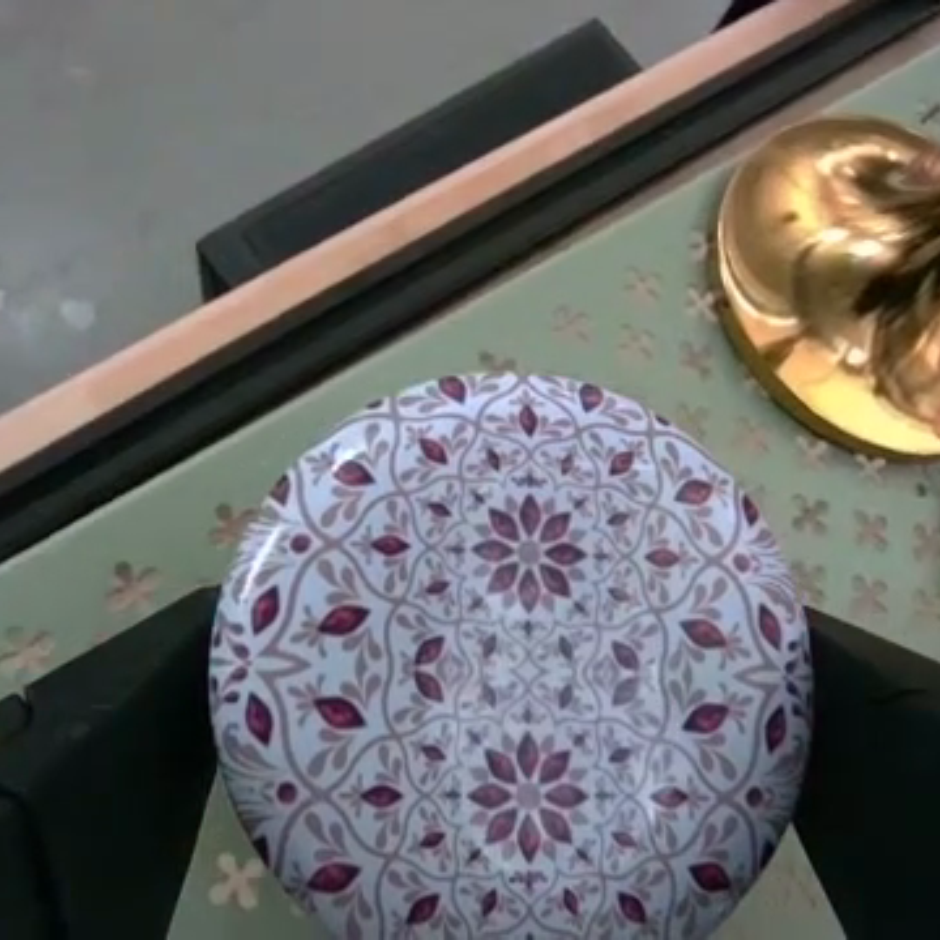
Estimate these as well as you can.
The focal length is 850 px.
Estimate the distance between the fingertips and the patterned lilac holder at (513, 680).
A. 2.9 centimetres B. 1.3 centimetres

A

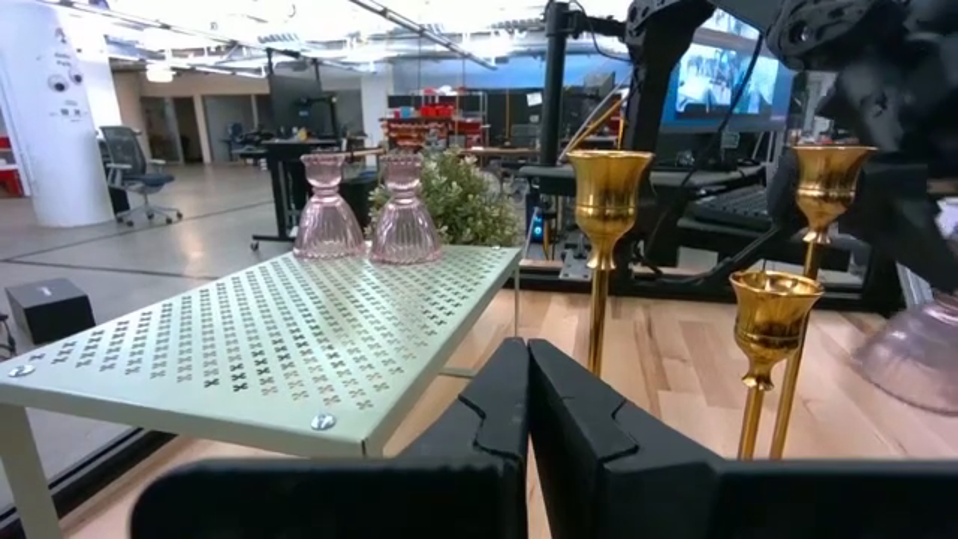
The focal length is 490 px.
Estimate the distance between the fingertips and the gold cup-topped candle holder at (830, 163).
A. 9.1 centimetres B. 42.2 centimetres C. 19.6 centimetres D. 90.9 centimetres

C

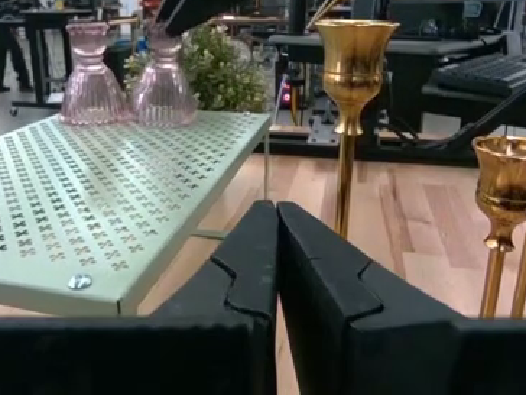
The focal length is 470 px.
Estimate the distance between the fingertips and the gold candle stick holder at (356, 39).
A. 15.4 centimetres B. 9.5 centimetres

B

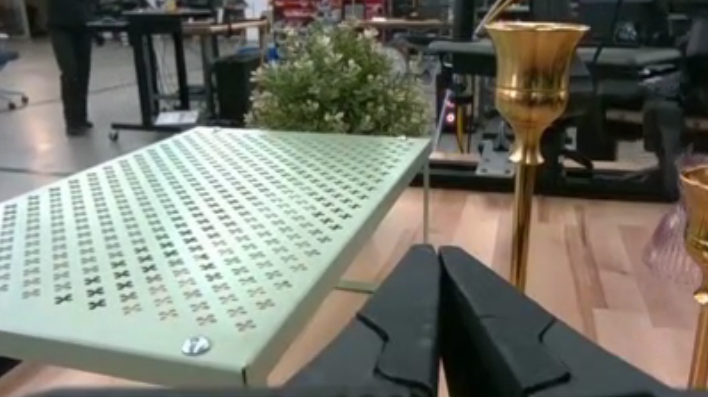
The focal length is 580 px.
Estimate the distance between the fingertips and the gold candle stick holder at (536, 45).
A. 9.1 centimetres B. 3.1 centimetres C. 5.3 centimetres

A

